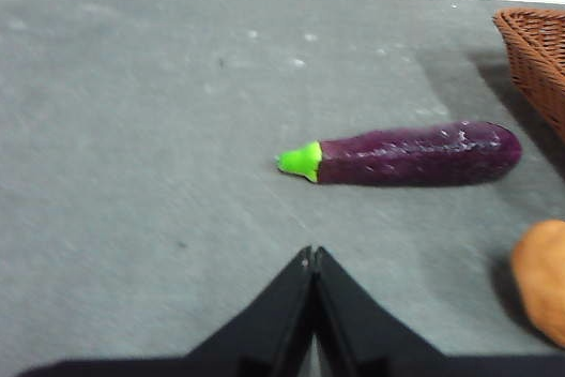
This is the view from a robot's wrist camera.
Query: Which side edge of the image is the eggplant close to, left or right?
Result: Right
Query: Suppose a half-photo thumbnail must exclude the eggplant. Which half, right or left, should it show?
Result: Left
